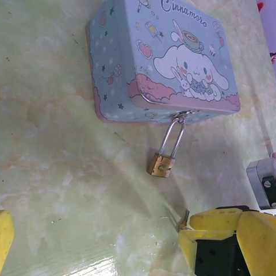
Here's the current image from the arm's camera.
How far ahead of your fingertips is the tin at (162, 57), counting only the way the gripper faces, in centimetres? Around 15.6 centimetres
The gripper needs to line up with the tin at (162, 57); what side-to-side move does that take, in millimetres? Right 34 millimetres
